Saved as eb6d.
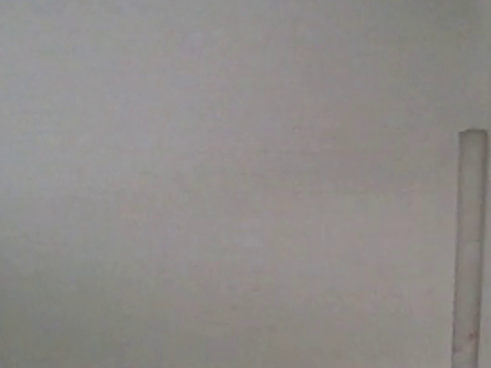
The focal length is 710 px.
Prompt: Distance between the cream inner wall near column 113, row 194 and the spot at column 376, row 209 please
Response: The distance is about 5.8 centimeters.

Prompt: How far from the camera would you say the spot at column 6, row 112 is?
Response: I'd say 16.4 centimeters.

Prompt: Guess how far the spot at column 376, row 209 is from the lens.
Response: Roughly 14.0 centimeters.

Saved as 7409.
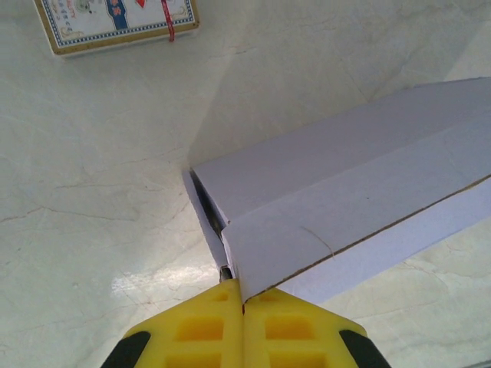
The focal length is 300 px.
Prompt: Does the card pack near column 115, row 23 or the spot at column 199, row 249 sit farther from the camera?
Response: I'd go with the spot at column 199, row 249.

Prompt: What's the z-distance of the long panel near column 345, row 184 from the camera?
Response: It's 11.7 centimeters away.

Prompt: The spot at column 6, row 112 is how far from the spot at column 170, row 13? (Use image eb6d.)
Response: Around 4.6 centimeters.

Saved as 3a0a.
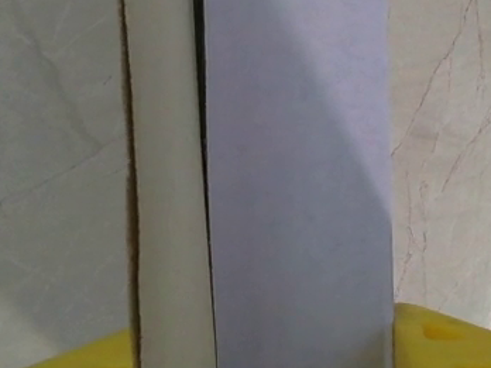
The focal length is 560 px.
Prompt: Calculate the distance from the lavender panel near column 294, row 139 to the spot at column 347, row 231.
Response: That's roughly 1.5 centimeters.

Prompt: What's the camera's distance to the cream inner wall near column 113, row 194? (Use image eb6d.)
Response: Estimated at 15.8 centimeters.

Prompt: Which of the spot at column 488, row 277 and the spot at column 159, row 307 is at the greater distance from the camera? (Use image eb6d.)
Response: Farther: the spot at column 159, row 307

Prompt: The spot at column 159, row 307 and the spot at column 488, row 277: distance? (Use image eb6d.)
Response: Somewhere around 7.1 centimeters.

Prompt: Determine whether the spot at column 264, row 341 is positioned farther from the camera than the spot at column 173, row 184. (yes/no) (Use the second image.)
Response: No.

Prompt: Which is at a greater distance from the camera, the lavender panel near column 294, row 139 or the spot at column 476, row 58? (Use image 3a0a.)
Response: The spot at column 476, row 58 is further away.

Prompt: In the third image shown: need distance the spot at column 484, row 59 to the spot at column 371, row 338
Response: Approximately 16.3 centimeters.

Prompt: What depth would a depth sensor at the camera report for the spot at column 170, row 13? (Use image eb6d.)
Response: Its depth is about 14.7 centimeters.

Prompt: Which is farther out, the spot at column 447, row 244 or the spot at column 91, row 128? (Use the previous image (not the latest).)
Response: That would be the spot at column 447, row 244.

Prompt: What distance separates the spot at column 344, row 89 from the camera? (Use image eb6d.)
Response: Somewhere near 13.8 centimeters.

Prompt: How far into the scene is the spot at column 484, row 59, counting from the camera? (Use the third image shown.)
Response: The camera is 20.4 centimeters from the spot at column 484, row 59.

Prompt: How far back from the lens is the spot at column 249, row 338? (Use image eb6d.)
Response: I'd say 15.3 centimeters.

